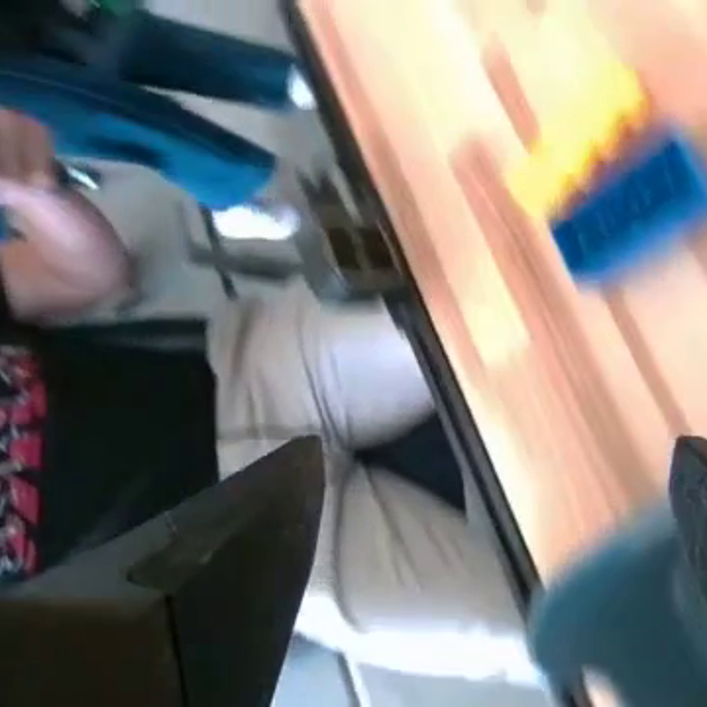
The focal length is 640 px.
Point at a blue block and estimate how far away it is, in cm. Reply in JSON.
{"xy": [656, 199], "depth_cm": 24.3}
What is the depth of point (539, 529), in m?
0.317
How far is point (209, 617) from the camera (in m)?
0.066
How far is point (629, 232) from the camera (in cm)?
25.2
